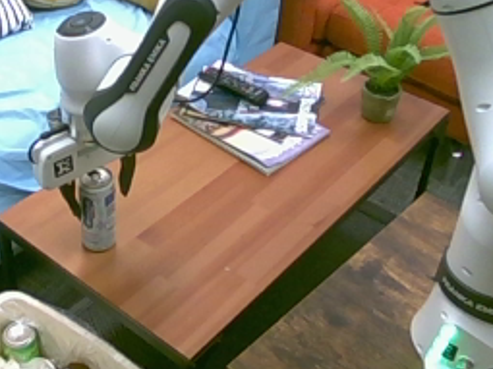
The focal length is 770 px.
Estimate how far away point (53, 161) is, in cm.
111.3
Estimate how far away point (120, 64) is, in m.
1.011
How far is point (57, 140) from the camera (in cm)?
111.5
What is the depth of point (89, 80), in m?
1.039
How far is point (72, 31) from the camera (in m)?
1.012
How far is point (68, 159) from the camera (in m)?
1.133
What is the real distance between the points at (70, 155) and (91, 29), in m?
0.211
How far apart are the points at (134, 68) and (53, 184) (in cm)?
29.5
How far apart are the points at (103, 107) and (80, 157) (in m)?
0.203
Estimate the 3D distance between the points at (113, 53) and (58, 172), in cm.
21.3
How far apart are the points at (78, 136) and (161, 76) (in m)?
0.237
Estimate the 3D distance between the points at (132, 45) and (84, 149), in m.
0.199
